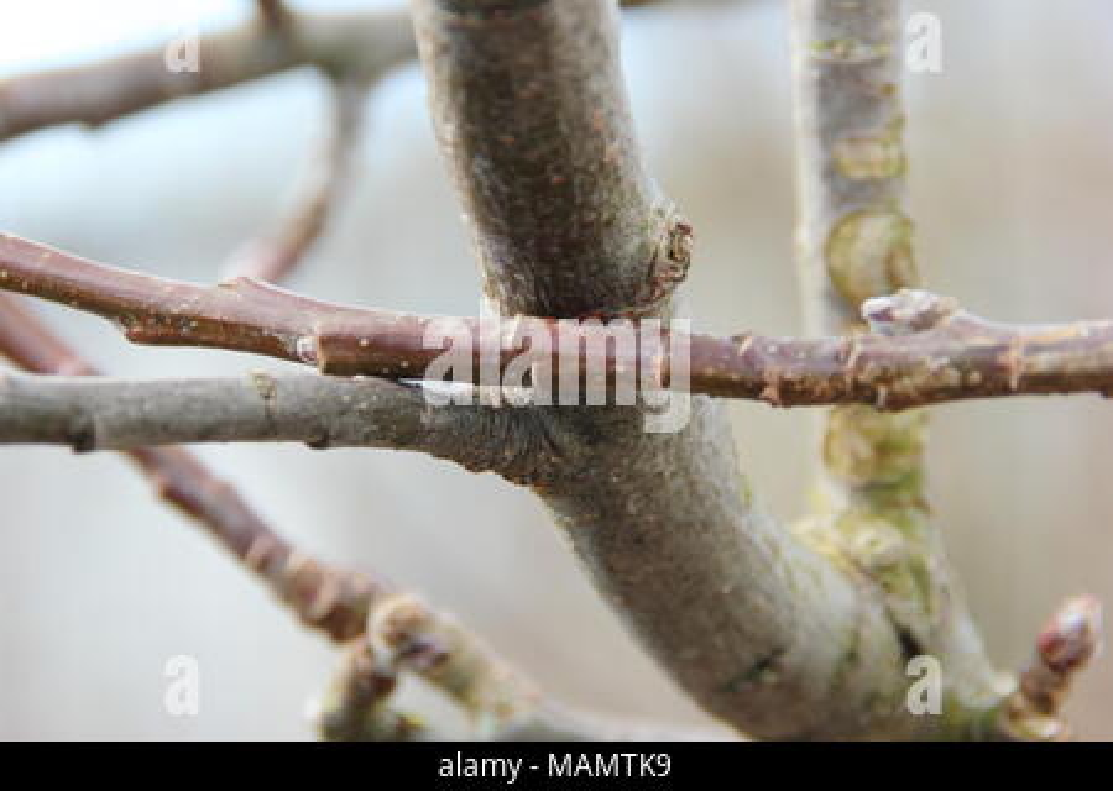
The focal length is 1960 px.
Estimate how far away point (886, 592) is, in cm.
32.1
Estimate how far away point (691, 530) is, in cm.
26.2
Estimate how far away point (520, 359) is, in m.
0.225
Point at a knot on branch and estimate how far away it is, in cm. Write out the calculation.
Pixel: (906, 312)
Edges: (861, 315), (958, 307)
Size in the image = sqrt((958 - 861)^2 + (315 - 307)^2) = 97 px
Actual size ≈ 1.1 cm
Distance from the camera = focal length * actual size / size in the image = 1960 * 1.1 / 97 = 22.2 cm
